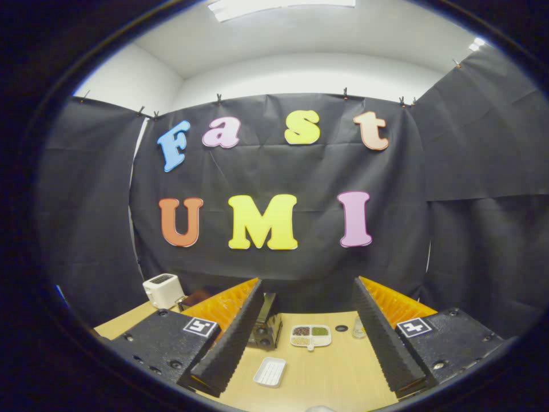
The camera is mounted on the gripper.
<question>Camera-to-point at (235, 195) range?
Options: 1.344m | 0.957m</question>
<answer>0.957m</answer>
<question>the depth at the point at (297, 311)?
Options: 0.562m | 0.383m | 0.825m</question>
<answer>0.825m</answer>
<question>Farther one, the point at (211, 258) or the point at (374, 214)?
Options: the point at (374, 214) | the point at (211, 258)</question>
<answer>the point at (211, 258)</answer>
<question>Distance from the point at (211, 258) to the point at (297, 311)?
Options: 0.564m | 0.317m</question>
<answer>0.564m</answer>
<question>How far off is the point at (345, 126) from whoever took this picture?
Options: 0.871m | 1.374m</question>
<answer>0.871m</answer>
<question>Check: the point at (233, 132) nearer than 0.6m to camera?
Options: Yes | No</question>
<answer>No</answer>
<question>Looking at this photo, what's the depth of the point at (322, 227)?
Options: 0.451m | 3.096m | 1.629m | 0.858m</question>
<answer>0.858m</answer>
